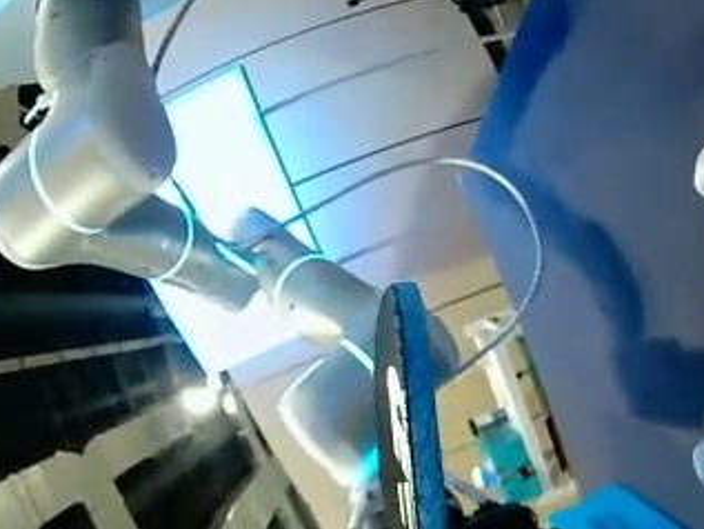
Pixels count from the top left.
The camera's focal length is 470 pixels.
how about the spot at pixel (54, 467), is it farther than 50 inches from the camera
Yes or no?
Yes.
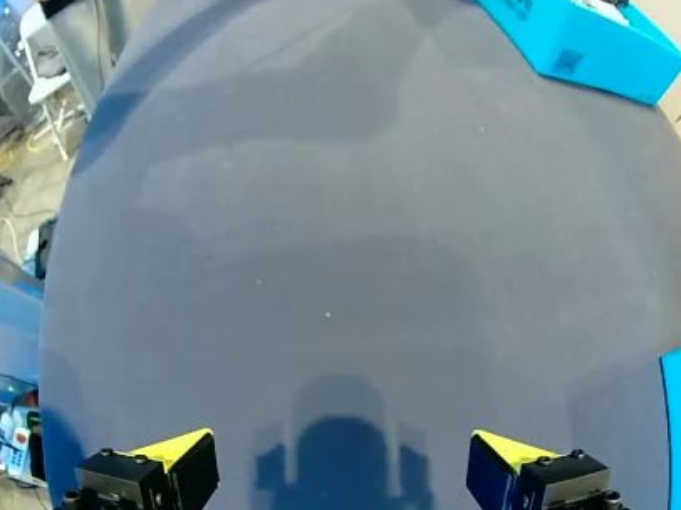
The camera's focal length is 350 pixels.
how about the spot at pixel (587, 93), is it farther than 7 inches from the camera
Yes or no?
Yes.
